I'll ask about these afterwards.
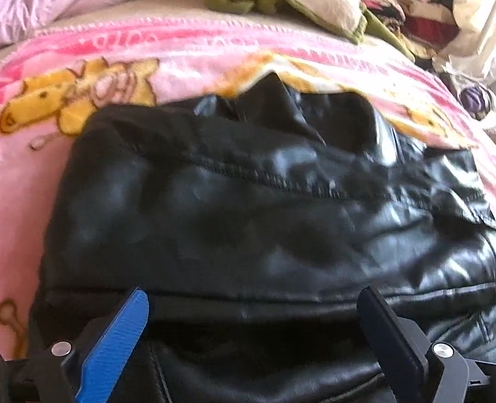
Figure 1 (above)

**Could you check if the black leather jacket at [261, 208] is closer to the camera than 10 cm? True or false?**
False

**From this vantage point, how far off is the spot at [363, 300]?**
Roughly 10.1 cm

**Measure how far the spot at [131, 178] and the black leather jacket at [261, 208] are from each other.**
Roughly 8.5 cm

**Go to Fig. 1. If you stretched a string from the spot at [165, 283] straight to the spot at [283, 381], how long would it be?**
Roughly 7.4 cm

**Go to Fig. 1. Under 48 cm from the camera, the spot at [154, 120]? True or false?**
True

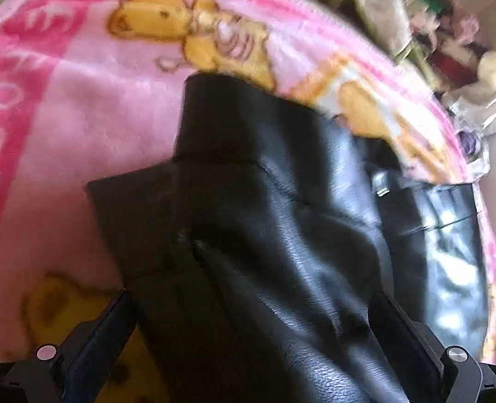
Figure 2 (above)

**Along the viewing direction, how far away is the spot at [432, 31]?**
Roughly 118.7 cm

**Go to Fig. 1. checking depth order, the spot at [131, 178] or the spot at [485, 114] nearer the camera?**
The spot at [131, 178]

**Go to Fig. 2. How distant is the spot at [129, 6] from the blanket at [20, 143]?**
Roughly 19.6 cm

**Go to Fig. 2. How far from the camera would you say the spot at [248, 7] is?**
Roughly 36.5 cm

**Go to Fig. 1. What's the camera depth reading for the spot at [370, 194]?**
Roughly 20.7 cm

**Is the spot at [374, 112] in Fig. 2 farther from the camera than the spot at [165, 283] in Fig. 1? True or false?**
True

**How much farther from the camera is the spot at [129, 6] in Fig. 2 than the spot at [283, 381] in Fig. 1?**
11.6 cm

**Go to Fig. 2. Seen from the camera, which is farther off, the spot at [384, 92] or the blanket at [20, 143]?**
The spot at [384, 92]

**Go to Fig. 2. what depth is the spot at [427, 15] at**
Roughly 112.4 cm

